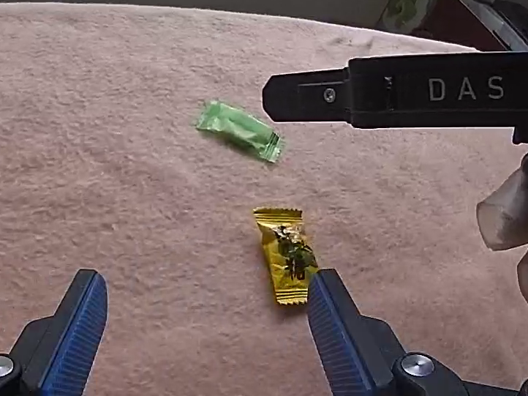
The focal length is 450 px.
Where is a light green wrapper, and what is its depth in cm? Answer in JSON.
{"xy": [229, 123], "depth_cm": 24.6}
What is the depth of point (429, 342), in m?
0.186
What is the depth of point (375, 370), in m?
0.075
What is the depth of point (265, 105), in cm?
18.3
